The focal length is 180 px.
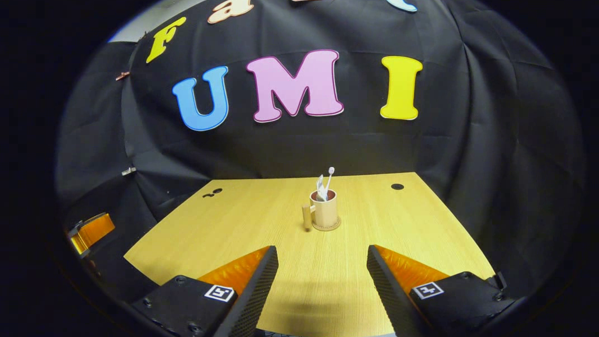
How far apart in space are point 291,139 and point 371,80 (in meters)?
0.42

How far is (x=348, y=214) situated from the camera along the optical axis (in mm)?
555

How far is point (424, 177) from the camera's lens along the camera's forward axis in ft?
2.35

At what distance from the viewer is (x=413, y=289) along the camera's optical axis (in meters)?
0.06

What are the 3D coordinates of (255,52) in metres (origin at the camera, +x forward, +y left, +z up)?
(0.560, 0.189, 0.520)

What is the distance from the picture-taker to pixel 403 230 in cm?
41.9

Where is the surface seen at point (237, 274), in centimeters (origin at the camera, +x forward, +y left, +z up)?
(9.9, 4.5, -8.2)

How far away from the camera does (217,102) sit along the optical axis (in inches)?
26.20

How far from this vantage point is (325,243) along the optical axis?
44.4 cm

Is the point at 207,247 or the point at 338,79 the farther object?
the point at 338,79

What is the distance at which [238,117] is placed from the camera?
0.71m

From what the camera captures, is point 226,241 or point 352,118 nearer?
point 226,241

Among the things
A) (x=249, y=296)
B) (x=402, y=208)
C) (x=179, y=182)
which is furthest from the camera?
(x=179, y=182)

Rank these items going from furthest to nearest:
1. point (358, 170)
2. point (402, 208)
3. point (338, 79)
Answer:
point (358, 170) > point (338, 79) > point (402, 208)

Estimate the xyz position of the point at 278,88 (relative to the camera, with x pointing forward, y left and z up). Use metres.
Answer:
(0.631, 0.088, 0.349)

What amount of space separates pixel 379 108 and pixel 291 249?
63.8cm

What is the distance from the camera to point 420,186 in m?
0.61

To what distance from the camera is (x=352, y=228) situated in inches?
19.08

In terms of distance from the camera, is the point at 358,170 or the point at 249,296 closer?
the point at 249,296

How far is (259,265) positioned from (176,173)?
105.5 centimetres

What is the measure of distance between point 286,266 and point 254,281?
1.140ft

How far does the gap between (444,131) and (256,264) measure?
860mm

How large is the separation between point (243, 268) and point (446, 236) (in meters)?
0.52
